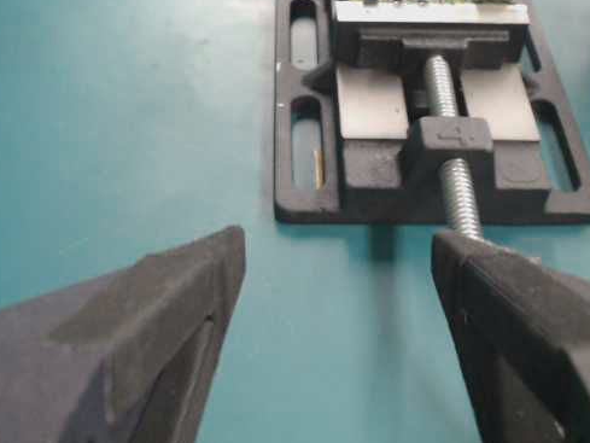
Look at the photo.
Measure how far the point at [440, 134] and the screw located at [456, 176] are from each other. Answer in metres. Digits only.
0.021
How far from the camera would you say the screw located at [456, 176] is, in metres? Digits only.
0.335
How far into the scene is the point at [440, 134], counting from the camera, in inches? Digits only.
13.4
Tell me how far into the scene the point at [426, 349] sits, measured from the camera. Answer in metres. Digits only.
0.337
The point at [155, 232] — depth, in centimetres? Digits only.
37.2
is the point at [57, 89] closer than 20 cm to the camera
no
